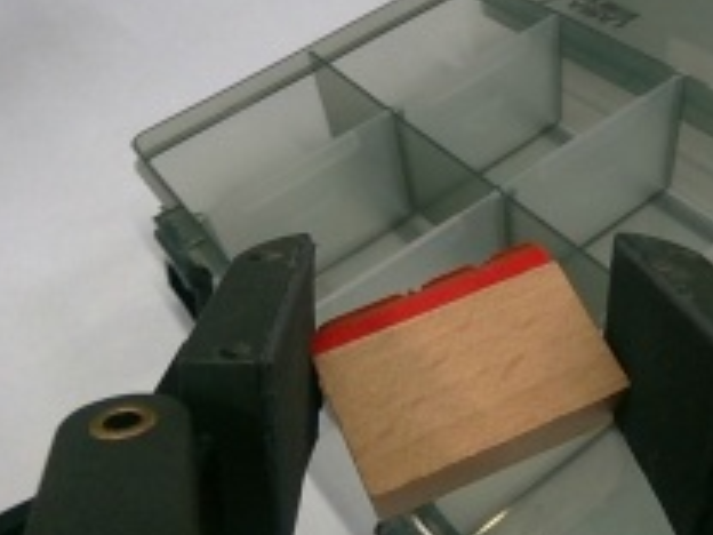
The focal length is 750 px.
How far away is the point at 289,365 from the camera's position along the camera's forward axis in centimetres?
8.3

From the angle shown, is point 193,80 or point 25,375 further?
point 193,80

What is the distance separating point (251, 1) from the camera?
365 mm

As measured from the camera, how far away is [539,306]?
9.1cm

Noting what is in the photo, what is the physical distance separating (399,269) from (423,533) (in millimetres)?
65

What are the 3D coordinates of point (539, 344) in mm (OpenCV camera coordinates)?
(23, 10, 90)

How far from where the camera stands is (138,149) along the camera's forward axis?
227mm

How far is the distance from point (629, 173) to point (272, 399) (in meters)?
0.16

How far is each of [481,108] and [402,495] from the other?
16.8cm

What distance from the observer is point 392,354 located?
94 millimetres

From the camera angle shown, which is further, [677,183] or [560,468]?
[677,183]

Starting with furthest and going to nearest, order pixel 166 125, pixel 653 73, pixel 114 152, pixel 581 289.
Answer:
pixel 114 152 > pixel 166 125 > pixel 653 73 > pixel 581 289

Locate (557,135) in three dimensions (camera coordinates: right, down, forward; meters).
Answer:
(0.069, -0.045, 0.254)

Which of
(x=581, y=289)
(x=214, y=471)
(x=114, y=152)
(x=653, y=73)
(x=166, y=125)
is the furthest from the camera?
(x=114, y=152)

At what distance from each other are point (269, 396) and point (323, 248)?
15.5 cm

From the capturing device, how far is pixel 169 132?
0.756ft

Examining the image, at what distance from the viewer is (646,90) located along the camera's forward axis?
0.699ft

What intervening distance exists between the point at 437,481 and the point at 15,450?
0.548 feet

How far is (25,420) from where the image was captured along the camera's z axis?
0.22m

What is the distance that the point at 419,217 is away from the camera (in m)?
0.24

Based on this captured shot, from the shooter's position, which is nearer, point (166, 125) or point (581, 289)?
point (581, 289)

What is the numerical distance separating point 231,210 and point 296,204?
0.02 m

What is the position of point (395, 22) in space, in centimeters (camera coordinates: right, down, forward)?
(1.4, -8.2, 25.3)
